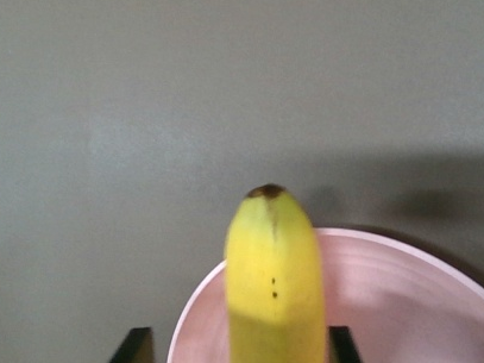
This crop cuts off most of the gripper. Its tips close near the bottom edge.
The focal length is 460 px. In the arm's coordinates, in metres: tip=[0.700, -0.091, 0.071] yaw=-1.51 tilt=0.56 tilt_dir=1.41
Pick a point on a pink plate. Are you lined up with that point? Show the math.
Pink plate: pixel (422, 338)
Spot straight below the gripper: (243, 349)
Offset right in the image ≈ 0.050 m
Offset up in the image ≈ -0.007 m, ignoring height (the point only appears above the landing spot because of the viewpoint)
Image right, in the arm's axes = (cos(yaw), sin(yaw)) = (cos(-1.51), sin(-1.51)) = (0.061, -0.998)
Image up, in the arm's axes = (-sin(yaw), cos(yaw)) = (0.998, 0.061)
Move = offset right * image right + offset up * image up = 0.050 * (0.061, -0.998) + (-0.007) * (0.998, 0.061) = (-0.004, -0.050) m
Goal = tip + move = (0.700, -0.091) + (-0.004, -0.050) = (0.696, -0.141) m
Distance to move = sqrt((-0.004)^2 + (-0.050)^2) = 0.050 m
Lined up (within 0.02 m)? 0.050 >= 0.02, so no
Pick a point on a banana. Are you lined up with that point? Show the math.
Banana: pixel (274, 338)
Spot straight below the gripper: (243, 349)
Offset right in the image ≈ 0.012 m
Offset up in the image ≈ 0.005 m
Image right, in the arm's axes = (cos(yaw), sin(yaw)) = (cos(-1.51), sin(-1.51)) = (0.061, -0.998)
Image up, in the arm's axes = (-sin(yaw), cos(yaw)) = (0.998, 0.061)
Move = offset right * image right + offset up * image up = 0.012 * (0.061, -0.998) + 0.005 * (0.998, 0.061) = (0.006, -0.012) m
Goal = tip + move = (0.700, -0.091) + (0.006, -0.012) = (0.706, -0.103) m
Distance to move = sqrt(0.006^2 + (-0.012)^2) = 0.013 m
Lined up (within 0.02 m)? 0.013 < 0.02, so yes
